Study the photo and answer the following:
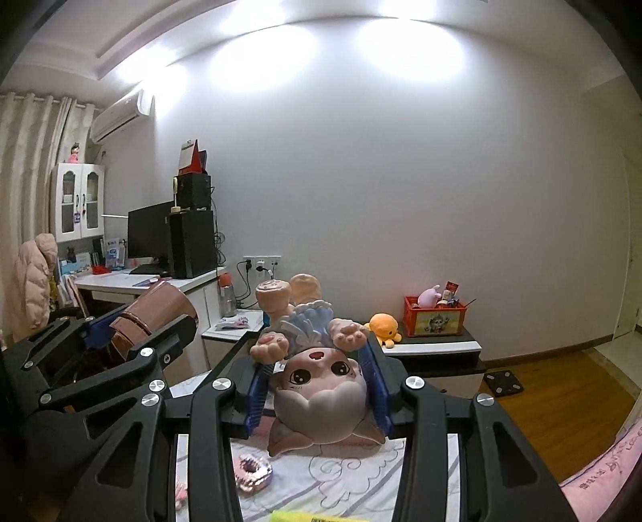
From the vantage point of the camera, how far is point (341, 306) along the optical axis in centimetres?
147.3

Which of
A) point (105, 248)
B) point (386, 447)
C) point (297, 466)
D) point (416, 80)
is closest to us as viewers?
point (297, 466)

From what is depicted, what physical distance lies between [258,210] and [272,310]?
1.427 meters

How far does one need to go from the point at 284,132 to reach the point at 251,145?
222 millimetres

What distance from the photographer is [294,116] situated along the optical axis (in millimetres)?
1272

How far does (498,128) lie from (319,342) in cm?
182.1

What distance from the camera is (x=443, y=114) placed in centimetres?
112.4

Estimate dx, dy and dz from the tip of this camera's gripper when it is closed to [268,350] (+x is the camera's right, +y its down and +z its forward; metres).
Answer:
(-0.018, -0.010, -0.045)

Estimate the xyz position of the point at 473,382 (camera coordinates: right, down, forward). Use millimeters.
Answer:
(830, 560, 1019)

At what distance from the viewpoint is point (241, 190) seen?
55.90 inches

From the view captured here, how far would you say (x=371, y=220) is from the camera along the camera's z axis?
134.2 centimetres

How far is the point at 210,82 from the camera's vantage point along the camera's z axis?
1286mm

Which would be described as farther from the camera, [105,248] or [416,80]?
[105,248]

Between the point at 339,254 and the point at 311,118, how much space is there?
0.840 m

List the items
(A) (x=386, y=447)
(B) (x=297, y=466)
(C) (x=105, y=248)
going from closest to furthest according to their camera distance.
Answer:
(B) (x=297, y=466)
(A) (x=386, y=447)
(C) (x=105, y=248)

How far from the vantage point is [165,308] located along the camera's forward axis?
12.8cm

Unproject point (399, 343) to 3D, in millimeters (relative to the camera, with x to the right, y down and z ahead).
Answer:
(417, 338, 1149)

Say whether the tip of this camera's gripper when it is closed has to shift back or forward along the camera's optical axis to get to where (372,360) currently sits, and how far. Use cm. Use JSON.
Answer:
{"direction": "back", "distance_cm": 4.4}

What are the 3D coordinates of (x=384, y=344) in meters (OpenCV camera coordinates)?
(0.336, 0.336, 1.146)

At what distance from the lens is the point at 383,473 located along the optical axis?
22.4 centimetres

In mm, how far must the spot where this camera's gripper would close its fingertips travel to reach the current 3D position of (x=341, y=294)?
1337

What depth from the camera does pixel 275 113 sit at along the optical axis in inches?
50.49

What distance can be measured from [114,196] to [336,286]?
2129 millimetres

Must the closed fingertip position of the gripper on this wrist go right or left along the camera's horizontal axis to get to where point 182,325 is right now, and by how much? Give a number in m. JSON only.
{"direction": "left", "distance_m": 0.081}

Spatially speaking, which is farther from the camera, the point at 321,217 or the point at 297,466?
the point at 321,217

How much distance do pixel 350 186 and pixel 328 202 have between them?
0.511 feet
